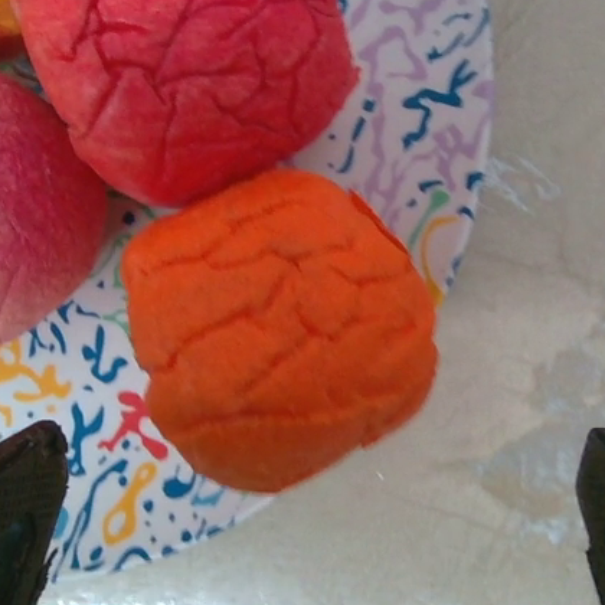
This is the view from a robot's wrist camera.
### relative to the red fruit at (186,49), is the orange fruit at (278,333) left or right in the picture?
Right.

### In image coordinates, must the orange fruit at (278,333) move up or down to reach the red fruit at (186,49)?
Up.

### Is the width of the orange fruit at (278,333) larger than 3.9 centimeters?
Yes.

